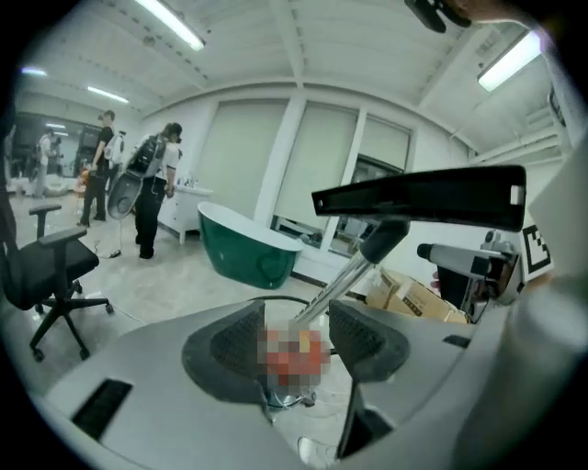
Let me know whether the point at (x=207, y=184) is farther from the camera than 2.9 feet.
yes
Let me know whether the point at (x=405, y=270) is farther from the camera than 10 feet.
no
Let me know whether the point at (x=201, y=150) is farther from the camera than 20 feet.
no
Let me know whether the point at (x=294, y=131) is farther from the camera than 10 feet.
no
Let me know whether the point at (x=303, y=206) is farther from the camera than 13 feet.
no
